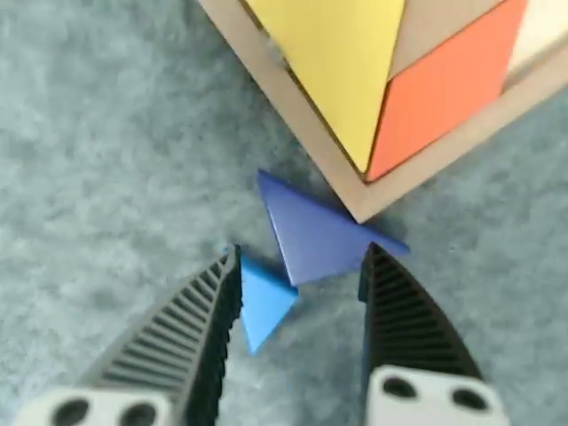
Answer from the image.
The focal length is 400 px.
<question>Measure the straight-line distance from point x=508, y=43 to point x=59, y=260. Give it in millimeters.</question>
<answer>179 millimeters</answer>
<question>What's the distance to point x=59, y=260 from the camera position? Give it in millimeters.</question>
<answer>162 millimeters</answer>
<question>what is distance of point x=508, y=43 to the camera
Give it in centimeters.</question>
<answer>12.4 centimeters</answer>
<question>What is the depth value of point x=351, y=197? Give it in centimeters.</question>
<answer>14.2 centimeters</answer>
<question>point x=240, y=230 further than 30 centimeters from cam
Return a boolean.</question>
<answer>false</answer>
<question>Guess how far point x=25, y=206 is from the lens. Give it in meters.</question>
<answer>0.155 meters</answer>
